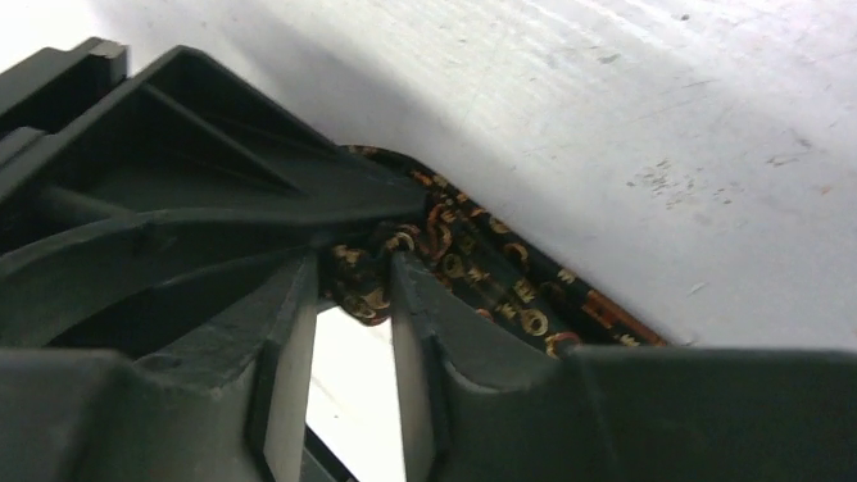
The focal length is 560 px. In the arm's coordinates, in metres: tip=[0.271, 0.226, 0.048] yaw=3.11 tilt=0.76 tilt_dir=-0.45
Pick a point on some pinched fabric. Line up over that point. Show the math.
Pinched fabric: at (529, 295)
Going straight down, the gripper lands at: (427, 203)
Offset right in the picture ≈ 0.039 m
Offset up in the picture ≈ -0.009 m
Picture right, in the arm's axes = (cos(yaw), sin(yaw)) = (cos(3.11), sin(3.11)) = (-1.000, 0.032)
Picture up, in the arm's axes = (-sin(yaw), cos(yaw)) = (-0.032, -1.000)
Move = offset right × picture right + offset up × picture up = 0.039 × (-1.000, 0.032) + (-0.009) × (-0.032, -1.000) = (-0.039, 0.010) m
New position = tip + move = (0.271, 0.226) + (-0.039, 0.010) = (0.232, 0.236) m
Distance to move = √((-0.039)² + 0.010²) = 0.040 m
Lined up before moving (within 0.02 m)? 0.040 ≥ 0.02, so no
